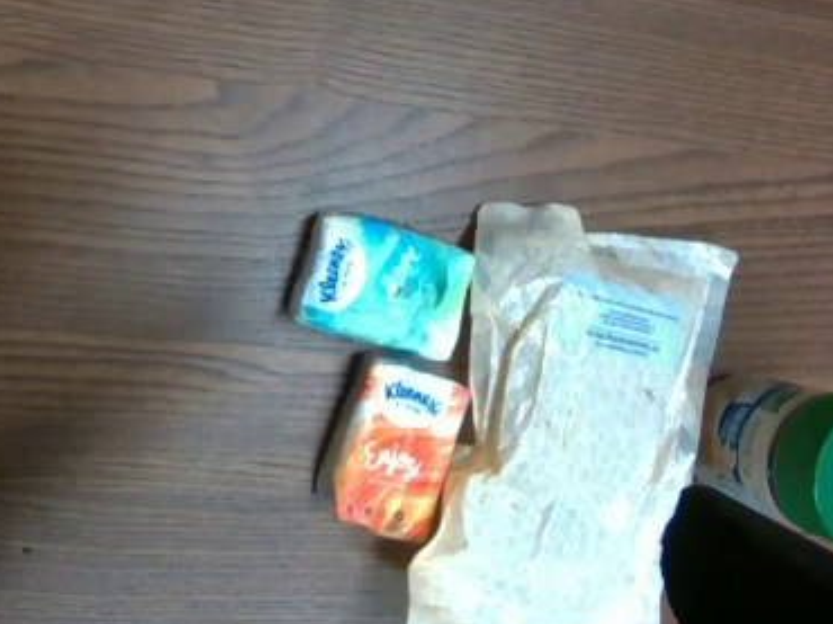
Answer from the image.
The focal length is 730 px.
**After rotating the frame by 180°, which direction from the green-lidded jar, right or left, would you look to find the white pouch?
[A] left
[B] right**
[B]

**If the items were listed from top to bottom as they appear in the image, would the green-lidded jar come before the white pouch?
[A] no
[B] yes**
[A]

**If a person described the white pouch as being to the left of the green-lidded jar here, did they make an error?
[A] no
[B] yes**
[A]

